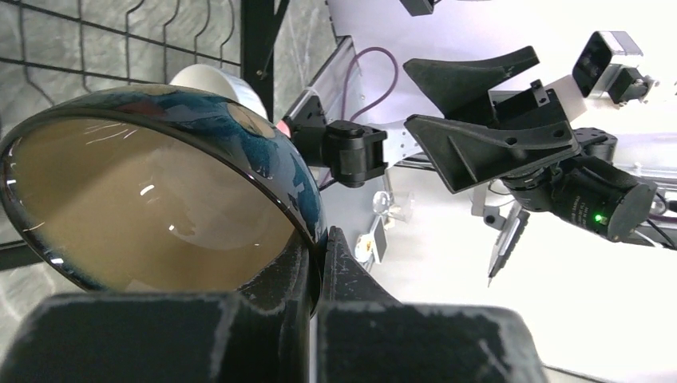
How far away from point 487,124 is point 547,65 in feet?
1.20

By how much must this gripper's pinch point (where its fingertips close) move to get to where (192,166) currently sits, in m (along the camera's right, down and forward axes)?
(-0.060, -0.030, 0.007)

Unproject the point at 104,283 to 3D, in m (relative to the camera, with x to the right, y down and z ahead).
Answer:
(-0.105, 0.041, 0.154)

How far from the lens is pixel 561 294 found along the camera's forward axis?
143.3cm

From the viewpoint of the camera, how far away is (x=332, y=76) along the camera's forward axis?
65.3cm

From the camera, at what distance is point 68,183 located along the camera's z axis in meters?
0.14

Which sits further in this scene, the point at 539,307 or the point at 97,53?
the point at 539,307

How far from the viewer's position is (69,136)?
120 mm

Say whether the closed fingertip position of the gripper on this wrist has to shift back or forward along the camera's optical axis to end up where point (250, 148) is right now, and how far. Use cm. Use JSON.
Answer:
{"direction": "back", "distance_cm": 4.7}

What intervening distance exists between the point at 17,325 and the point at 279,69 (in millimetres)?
411

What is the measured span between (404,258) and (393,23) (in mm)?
1150

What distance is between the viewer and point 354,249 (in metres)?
0.84

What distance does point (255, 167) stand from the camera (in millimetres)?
98

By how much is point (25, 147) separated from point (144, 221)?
0.183ft

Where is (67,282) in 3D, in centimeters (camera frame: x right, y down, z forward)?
(-22.8, 7.5, 28.8)

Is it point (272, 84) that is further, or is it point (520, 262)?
point (520, 262)

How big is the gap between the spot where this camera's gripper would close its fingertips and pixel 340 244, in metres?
0.03

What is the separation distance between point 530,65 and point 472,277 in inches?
51.36

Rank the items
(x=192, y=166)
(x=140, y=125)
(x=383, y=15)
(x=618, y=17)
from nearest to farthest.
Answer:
(x=140, y=125), (x=192, y=166), (x=618, y=17), (x=383, y=15)

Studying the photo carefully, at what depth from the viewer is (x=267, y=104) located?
407 mm

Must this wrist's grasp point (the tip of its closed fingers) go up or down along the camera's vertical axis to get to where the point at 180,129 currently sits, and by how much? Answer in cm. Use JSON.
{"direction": "up", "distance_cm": 3.5}

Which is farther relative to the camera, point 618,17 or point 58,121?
point 618,17

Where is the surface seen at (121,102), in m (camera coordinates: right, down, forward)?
(-0.062, -0.026, 0.098)

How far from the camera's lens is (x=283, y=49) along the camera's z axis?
51.4cm

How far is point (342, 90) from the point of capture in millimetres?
696

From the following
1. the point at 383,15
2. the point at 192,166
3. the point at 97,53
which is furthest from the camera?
the point at 383,15

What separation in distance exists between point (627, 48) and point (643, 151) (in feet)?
1.72
